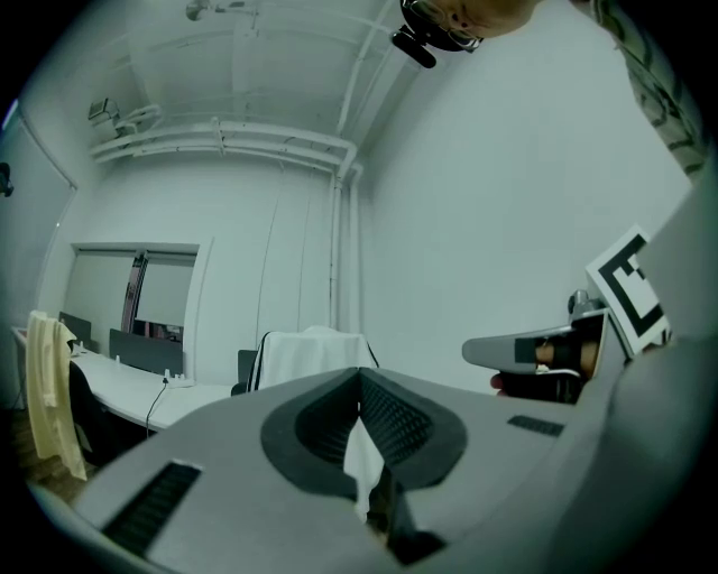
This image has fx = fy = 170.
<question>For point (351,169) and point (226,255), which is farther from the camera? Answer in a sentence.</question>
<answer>Comparing point (351,169) with point (226,255), the object at greater depth is point (351,169).</answer>
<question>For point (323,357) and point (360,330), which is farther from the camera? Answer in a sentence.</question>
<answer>Comparing point (323,357) with point (360,330), the object at greater depth is point (360,330).</answer>
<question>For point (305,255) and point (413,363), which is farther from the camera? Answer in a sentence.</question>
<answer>Comparing point (305,255) with point (413,363), the object at greater depth is point (305,255).</answer>
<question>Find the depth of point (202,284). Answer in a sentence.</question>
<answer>The distance between the lens and point (202,284) is 39 inches.</answer>
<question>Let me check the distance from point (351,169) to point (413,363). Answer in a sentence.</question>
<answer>The distance separating point (351,169) and point (413,363) is roughly 73 inches.</answer>
